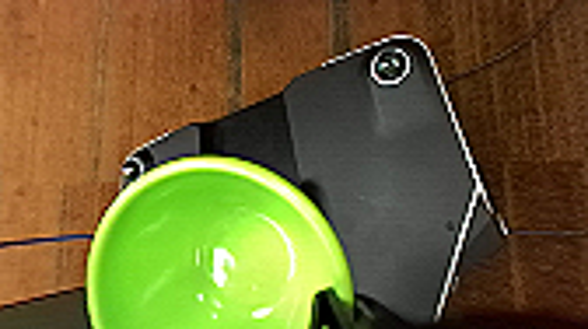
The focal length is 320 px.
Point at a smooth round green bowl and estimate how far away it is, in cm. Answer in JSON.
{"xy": [218, 253], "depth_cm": 16.2}
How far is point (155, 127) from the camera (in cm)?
100.7
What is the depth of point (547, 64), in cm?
60.2
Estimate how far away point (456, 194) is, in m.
0.388
